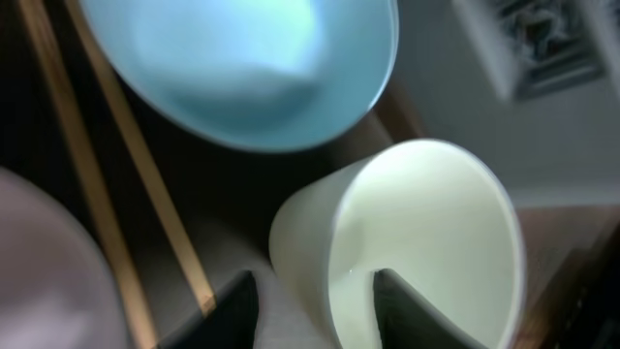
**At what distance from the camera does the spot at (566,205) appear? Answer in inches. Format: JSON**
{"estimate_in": 6.5}

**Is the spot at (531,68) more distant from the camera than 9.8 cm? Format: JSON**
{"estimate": true}

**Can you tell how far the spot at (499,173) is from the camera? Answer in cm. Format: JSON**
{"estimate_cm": 18.3}

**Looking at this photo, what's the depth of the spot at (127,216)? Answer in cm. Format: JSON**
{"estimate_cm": 12.9}

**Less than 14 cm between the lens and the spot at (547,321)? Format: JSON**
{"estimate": false}

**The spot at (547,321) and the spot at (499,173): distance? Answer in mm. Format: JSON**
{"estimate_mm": 144}

